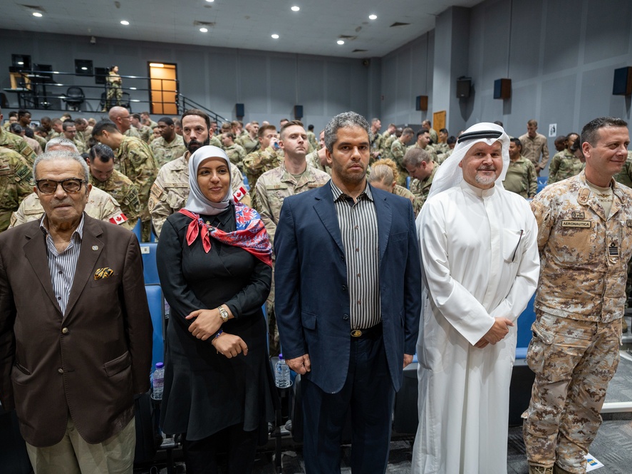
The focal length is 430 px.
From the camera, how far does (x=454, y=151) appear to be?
1.96m

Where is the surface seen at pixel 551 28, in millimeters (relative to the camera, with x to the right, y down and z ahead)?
(4740, -4206, 8604)

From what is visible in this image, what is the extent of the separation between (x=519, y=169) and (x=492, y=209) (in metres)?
3.95

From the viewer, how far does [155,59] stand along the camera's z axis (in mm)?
15055

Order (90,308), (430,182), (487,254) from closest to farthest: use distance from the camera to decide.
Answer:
1. (90,308)
2. (487,254)
3. (430,182)

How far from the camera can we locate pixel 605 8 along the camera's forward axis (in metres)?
7.37

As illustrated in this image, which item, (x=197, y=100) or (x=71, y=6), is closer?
(x=71, y=6)

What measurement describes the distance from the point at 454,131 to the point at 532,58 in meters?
2.65

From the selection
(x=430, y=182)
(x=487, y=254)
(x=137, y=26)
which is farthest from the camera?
(x=137, y=26)

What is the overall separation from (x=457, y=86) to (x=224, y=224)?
1092 cm

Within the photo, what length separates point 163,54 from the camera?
593 inches

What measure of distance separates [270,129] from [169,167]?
3.07 metres

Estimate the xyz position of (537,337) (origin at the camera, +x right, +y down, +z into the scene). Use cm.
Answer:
(113, 51, 217)

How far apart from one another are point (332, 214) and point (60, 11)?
13390 mm

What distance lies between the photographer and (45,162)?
5.20 ft

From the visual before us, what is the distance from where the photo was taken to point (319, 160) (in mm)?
4442

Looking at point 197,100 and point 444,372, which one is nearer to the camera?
point 444,372

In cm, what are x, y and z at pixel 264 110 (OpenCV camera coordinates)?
(-190, -471, 1619)

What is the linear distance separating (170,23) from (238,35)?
2.09m

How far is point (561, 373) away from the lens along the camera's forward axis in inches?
82.3

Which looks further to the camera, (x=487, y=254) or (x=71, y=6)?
(x=71, y=6)

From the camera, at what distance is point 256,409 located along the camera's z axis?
1.85m

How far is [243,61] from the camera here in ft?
51.6
